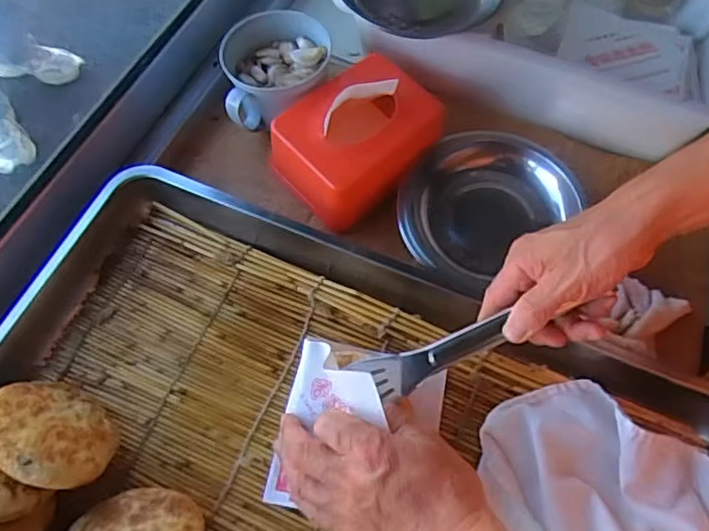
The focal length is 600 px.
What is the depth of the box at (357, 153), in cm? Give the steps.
Endpoints: (293, 193), (411, 77)
True size ≈ 16.2 cm
Size in the image = √((411 - 293)² + (193 - 77)²) = 165 px
Depth = focal length × true size / size in the image = 600 × 16.2 / 165 = 58.9 cm
